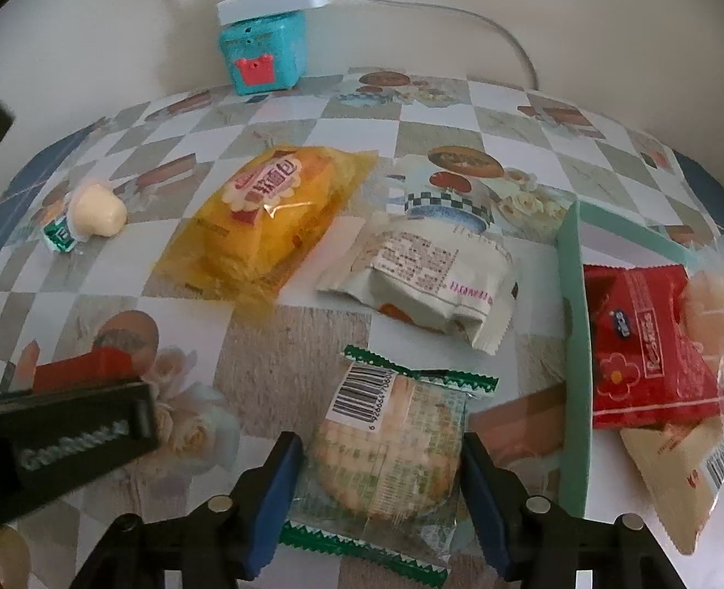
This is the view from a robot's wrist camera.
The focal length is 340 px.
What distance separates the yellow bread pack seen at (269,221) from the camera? about 13.9 centimetres
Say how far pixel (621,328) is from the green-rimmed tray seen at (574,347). about 2.3 centimetres
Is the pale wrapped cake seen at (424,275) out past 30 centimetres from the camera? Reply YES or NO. NO
